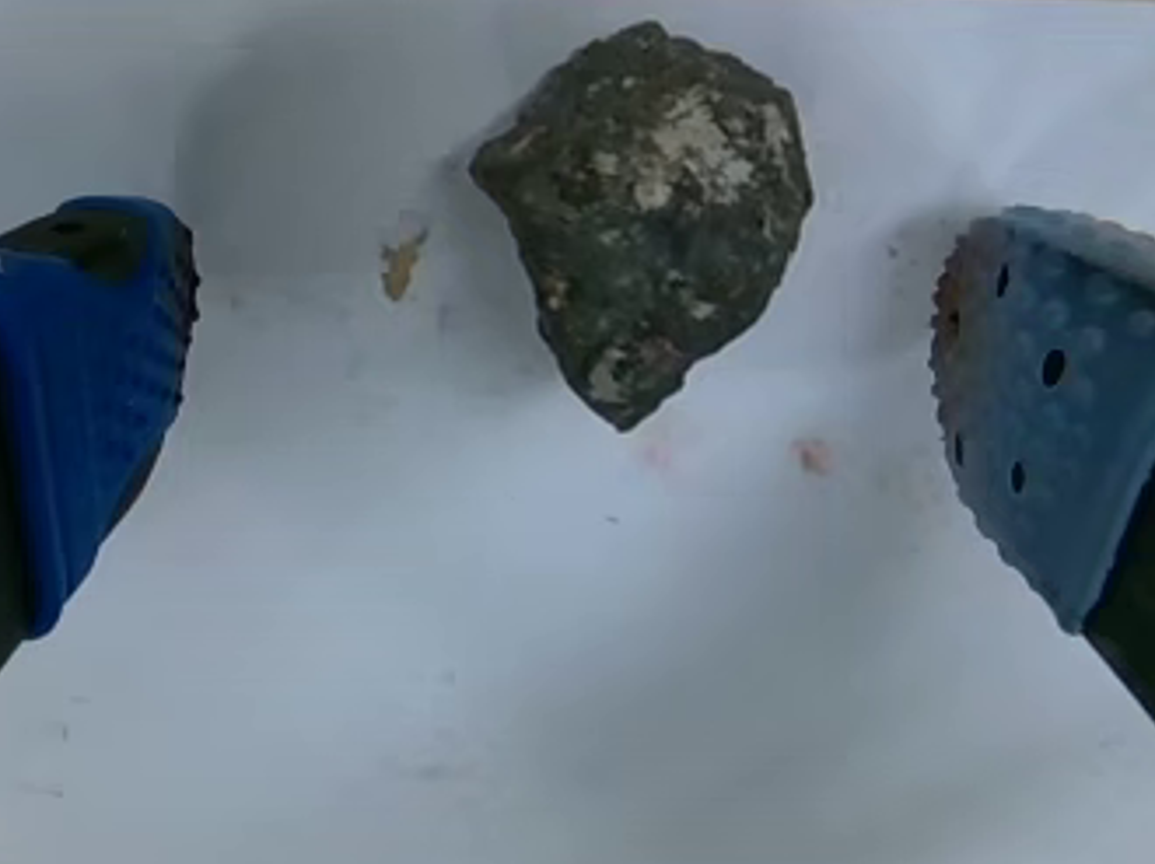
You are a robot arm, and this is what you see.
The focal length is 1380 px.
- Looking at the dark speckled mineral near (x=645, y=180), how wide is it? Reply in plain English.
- The dark speckled mineral near (x=645, y=180) measures 25 mm across.
